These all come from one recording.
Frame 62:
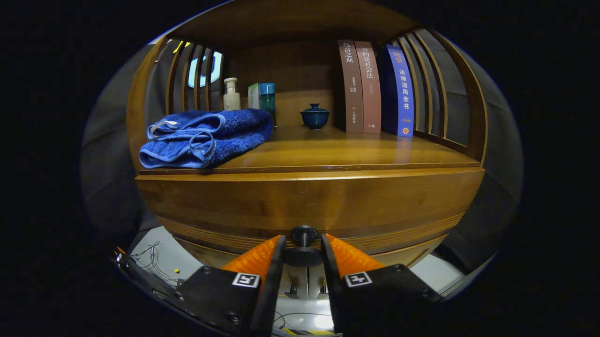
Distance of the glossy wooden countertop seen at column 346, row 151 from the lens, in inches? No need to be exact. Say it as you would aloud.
Six inches
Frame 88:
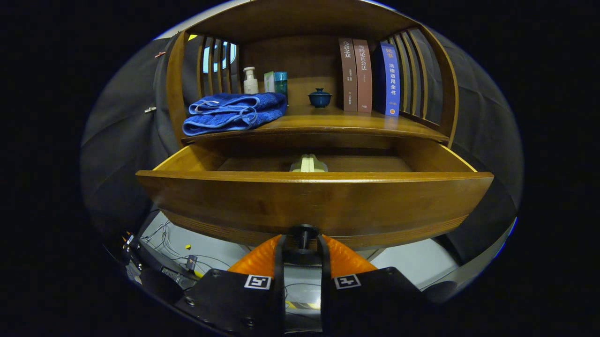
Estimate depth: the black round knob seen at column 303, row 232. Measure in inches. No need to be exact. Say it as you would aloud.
Five inches
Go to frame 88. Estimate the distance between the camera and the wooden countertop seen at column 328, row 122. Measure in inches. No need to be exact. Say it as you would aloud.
Nine inches
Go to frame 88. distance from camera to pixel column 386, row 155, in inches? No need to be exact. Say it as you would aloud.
Fourteen inches
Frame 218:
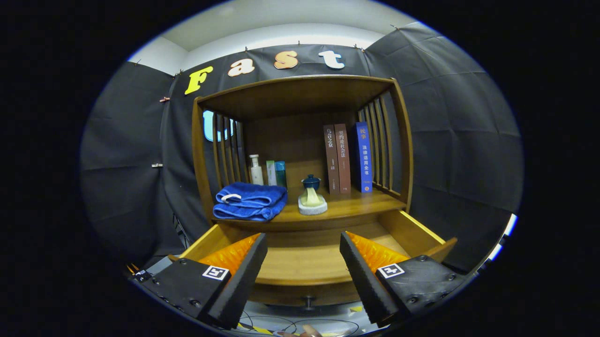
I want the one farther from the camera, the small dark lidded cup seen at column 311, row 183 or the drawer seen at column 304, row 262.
The small dark lidded cup
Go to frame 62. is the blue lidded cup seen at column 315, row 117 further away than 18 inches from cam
No
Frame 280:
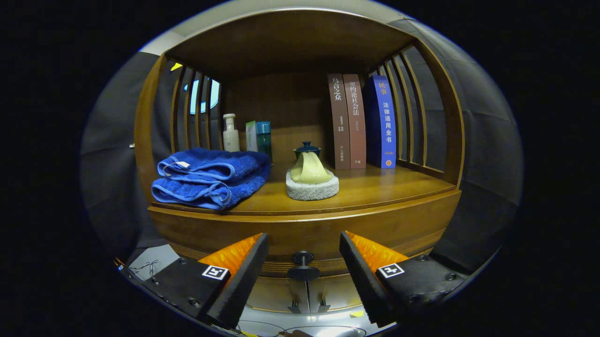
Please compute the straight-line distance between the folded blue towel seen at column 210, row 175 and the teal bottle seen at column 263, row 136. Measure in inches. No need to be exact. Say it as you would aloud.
Nine inches
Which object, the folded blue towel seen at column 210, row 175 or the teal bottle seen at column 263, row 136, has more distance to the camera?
The teal bottle
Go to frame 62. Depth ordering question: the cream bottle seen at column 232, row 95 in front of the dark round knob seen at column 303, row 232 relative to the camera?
No
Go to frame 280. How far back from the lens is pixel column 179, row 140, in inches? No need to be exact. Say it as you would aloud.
Ten inches
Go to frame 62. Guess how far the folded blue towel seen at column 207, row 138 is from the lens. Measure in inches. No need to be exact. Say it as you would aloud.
Five inches
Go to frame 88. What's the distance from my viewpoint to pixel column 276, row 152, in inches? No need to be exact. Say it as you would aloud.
Fifteen inches
